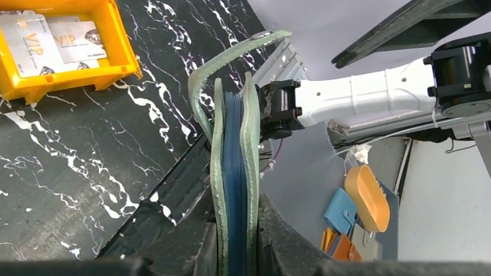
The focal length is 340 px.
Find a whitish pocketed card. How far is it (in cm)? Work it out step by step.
Location: (77, 38)
Opposite edges: (75, 22), (80, 60)
Span in pixels = √((80 − 75)² + (60 − 22)²) = 38 px
Actual span ≈ 5.4 cm
Distance from the camera = focal length × actual span / span in pixels = 340 × 5.4 / 38 = 48.3 cm
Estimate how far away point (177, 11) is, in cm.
60.0
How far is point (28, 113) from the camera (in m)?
0.402
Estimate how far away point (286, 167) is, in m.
0.731
